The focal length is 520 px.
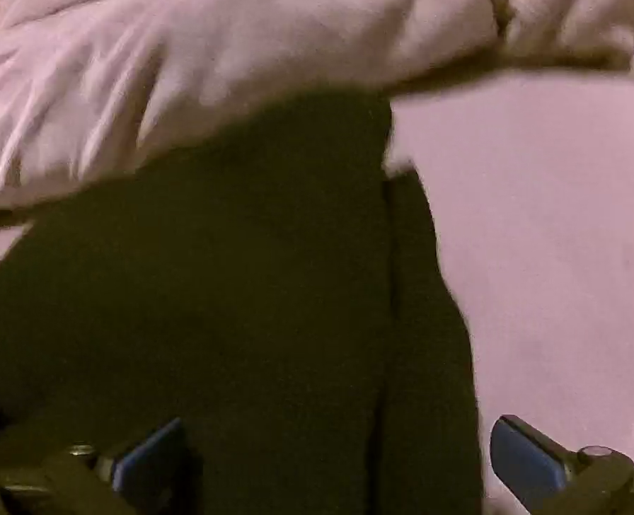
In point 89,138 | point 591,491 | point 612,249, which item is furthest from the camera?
point 89,138

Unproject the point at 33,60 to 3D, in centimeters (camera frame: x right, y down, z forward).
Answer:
(-27.3, -19.4, 43.6)

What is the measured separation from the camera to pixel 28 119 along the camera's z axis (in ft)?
1.320

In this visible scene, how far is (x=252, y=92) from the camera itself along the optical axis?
378mm

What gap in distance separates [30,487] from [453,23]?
14.44 inches

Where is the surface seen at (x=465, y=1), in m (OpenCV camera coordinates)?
(0.102, -0.182, 0.333)

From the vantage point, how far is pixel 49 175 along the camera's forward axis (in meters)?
0.416

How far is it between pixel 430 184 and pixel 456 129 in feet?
0.189

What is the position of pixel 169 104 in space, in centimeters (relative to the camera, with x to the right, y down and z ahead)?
(-11.2, -11.8, 38.4)

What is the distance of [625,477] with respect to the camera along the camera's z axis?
0.073 metres

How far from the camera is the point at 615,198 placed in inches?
10.09

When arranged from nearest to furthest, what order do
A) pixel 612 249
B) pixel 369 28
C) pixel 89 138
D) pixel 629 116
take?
pixel 612 249 → pixel 629 116 → pixel 369 28 → pixel 89 138

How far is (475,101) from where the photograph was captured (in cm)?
35.7

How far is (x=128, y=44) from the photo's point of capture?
380mm

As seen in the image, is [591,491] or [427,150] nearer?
[591,491]

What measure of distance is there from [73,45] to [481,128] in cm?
33.9

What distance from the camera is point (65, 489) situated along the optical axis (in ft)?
0.244

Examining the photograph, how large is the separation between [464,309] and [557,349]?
4.9cm

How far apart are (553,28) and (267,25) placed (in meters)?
0.205

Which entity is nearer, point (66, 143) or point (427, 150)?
point (427, 150)

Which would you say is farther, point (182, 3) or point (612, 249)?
point (182, 3)

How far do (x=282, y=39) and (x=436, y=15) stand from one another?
0.109m

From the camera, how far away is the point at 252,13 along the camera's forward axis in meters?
0.352
